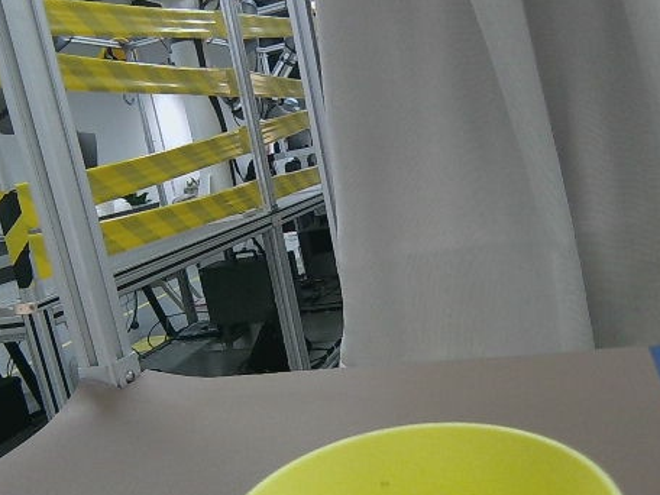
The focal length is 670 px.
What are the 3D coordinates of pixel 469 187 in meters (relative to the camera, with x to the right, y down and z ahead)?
(0.134, -0.057, 0.643)

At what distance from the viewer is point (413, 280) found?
0.677 metres

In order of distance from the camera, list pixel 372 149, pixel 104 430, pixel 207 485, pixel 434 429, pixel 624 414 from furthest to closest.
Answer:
pixel 372 149 > pixel 104 430 > pixel 207 485 > pixel 624 414 > pixel 434 429

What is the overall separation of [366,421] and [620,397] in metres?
0.147

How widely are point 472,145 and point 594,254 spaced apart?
0.513ft

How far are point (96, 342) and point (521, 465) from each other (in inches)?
20.37

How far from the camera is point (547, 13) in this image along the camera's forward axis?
0.610m

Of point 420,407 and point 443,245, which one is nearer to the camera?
point 420,407

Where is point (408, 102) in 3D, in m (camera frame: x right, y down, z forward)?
(0.076, -0.139, 0.647)

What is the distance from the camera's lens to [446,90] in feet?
2.076

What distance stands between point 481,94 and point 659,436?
386 millimetres

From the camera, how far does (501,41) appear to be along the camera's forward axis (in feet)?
1.992

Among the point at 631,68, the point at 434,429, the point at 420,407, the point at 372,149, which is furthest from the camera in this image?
the point at 372,149

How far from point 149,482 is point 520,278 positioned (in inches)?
15.61

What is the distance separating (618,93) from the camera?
60.2 centimetres

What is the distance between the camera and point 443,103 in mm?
636

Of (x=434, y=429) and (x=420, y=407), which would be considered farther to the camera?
(x=420, y=407)

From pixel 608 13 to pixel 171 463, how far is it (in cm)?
51.5

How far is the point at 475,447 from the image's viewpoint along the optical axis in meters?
0.156

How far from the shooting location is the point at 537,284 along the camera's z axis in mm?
635

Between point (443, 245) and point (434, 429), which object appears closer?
point (434, 429)

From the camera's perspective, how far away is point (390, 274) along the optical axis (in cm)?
68.5

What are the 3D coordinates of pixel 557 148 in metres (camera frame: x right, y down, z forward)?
(0.212, -0.092, 0.625)
